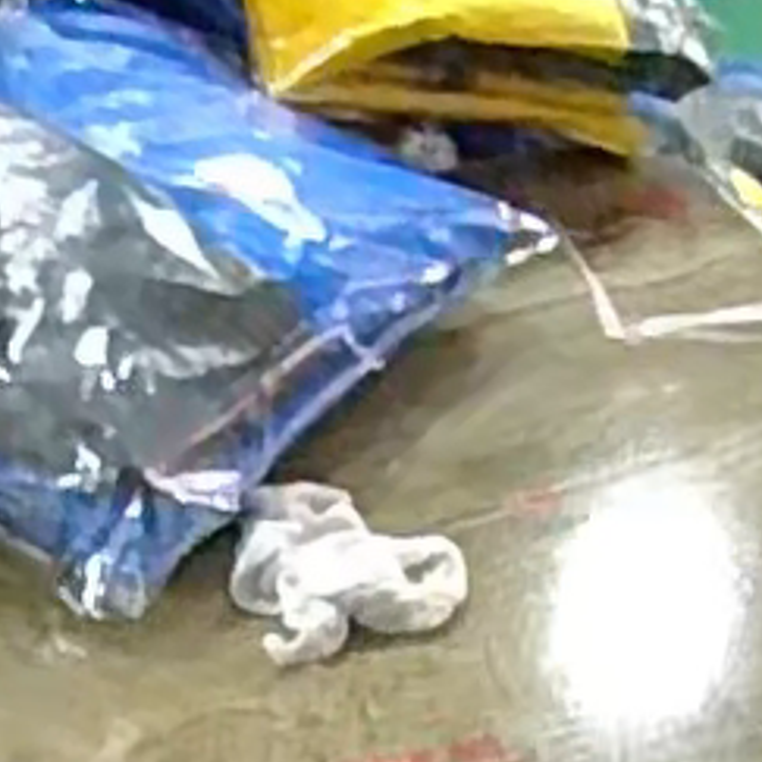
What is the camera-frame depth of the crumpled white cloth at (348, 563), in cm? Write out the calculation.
Edge pixels: (228, 575), (468, 575)
True size across the line of sight ≈ 9.4 cm
Size in pixels = 468 − 228 = 240 px
Focal length ≈ 1890 px
Depth = focal length × true size / size in pixels = 1890 × 9.4 / 240 = 74.0 cm
